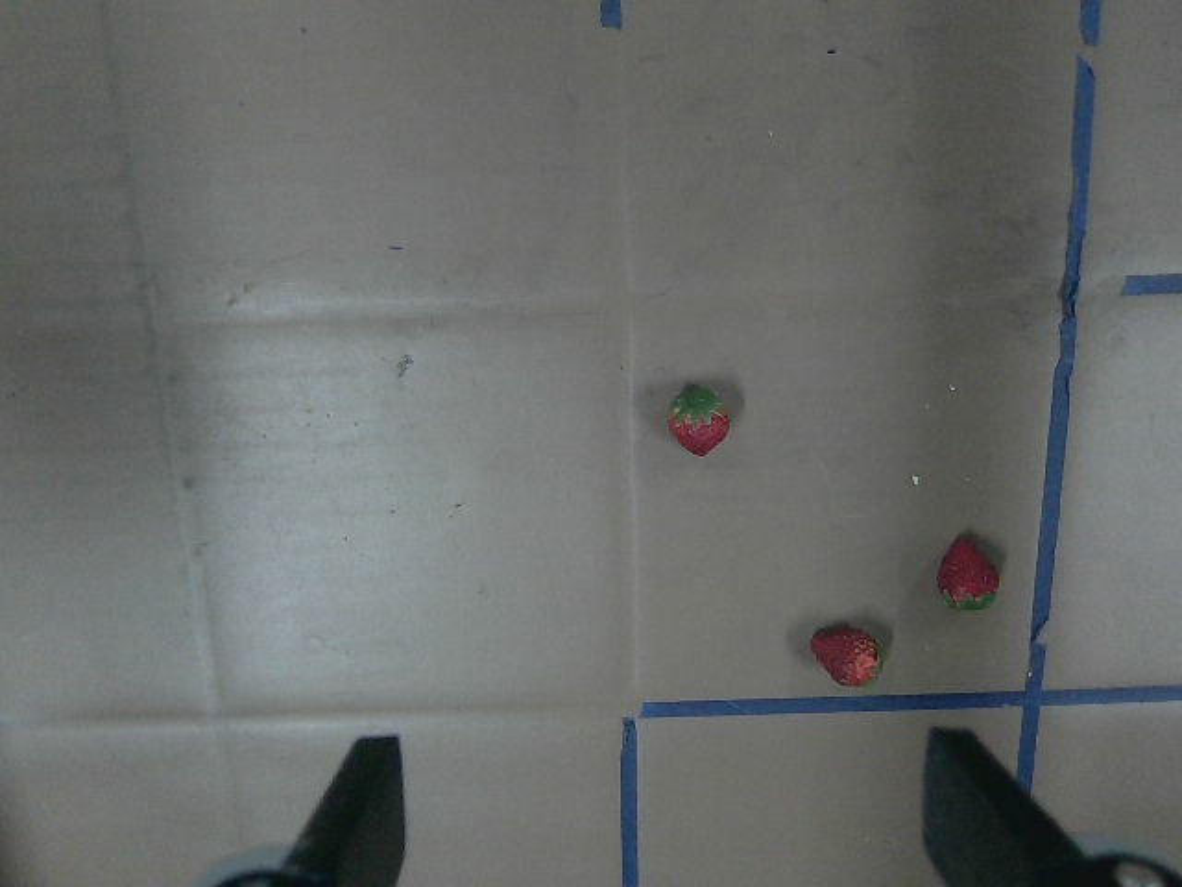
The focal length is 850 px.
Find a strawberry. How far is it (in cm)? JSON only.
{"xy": [699, 424], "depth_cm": 44.2}
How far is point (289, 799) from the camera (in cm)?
51.5
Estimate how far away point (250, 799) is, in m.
0.515
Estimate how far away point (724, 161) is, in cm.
43.6
